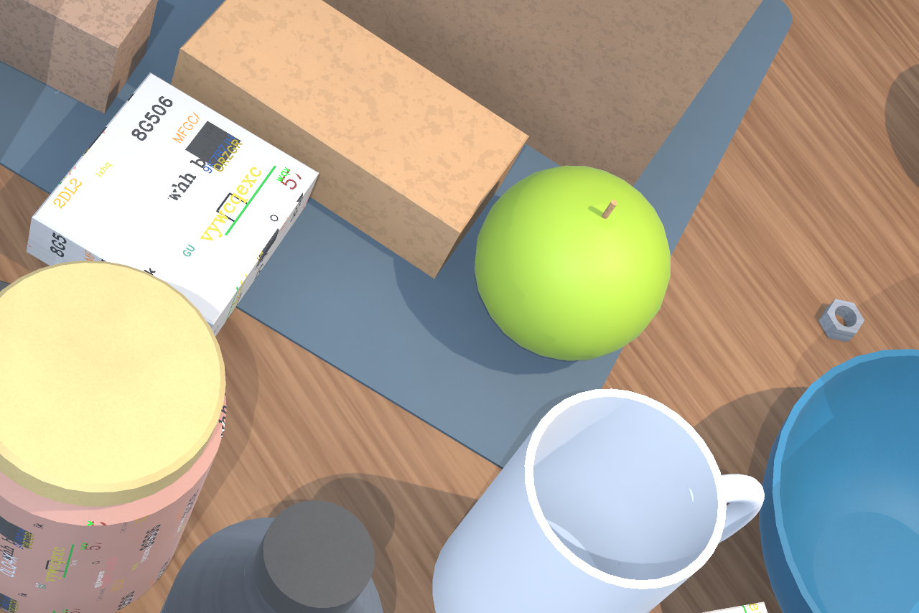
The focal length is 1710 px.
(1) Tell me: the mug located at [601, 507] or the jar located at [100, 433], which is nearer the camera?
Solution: jar
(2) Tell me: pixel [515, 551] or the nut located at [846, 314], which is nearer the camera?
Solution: pixel [515, 551]
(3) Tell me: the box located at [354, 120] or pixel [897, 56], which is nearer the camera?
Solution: box located at [354, 120]
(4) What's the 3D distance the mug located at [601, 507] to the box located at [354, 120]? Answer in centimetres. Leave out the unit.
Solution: 18.6
